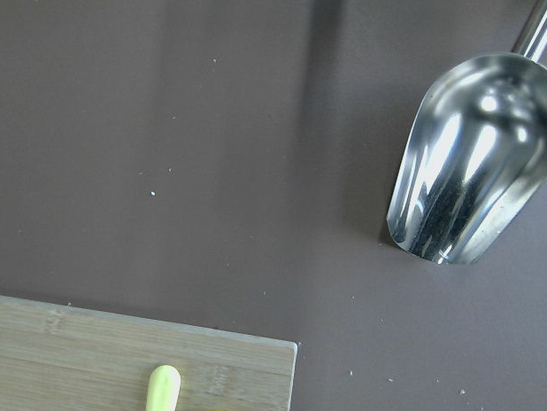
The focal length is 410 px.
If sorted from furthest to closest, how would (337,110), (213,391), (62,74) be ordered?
1. (62,74)
2. (337,110)
3. (213,391)

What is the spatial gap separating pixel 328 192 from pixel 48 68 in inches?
10.17

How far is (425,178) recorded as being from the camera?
28.7cm

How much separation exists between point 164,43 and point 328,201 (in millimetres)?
188

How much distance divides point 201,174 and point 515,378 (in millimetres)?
280

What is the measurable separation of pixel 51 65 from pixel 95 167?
97mm

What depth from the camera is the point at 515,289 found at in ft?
0.988

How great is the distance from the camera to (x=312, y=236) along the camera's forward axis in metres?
0.317

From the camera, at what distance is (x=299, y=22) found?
0.329 metres

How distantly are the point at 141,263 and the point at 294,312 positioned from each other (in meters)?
0.127

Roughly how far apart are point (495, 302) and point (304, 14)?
0.873 ft

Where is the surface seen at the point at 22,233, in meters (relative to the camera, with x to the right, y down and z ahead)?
(-0.207, 0.023, 0.337)

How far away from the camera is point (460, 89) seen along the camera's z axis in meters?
0.282

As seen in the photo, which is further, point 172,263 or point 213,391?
point 172,263

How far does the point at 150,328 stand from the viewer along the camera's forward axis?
306 mm

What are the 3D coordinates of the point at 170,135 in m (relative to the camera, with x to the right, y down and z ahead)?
(-0.084, -0.057, 0.332)

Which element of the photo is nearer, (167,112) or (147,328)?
(147,328)

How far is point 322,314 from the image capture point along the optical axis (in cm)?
31.2

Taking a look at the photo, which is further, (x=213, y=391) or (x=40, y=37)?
(x=40, y=37)

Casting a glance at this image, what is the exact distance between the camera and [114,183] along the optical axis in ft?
1.093

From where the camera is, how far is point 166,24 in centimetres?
33.9

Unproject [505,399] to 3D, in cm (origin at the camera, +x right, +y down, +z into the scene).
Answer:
(16.8, 14.1, 29.6)

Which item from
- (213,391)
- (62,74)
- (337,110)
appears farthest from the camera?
(62,74)
